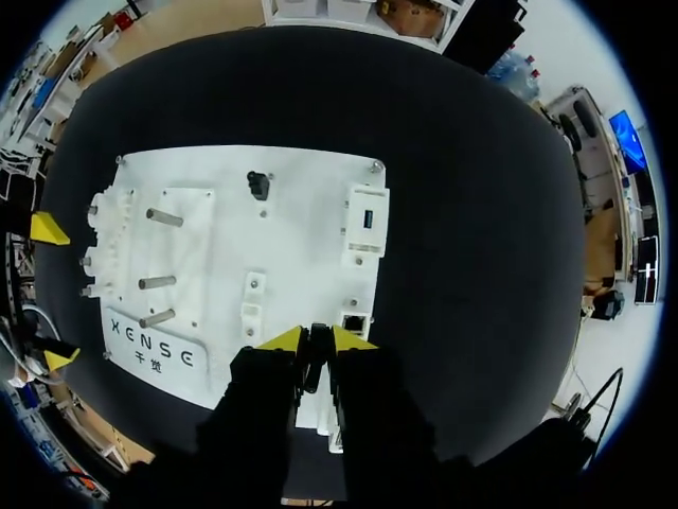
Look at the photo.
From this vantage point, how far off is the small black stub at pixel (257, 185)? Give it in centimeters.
About 13.4 cm
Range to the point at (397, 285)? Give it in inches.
About 7.0 in
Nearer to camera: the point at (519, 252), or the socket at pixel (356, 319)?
The socket at pixel (356, 319)
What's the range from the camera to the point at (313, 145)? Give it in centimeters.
About 18.0 cm
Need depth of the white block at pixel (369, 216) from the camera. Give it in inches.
About 6.0 in
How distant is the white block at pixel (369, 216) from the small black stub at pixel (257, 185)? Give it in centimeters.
About 7.8 cm
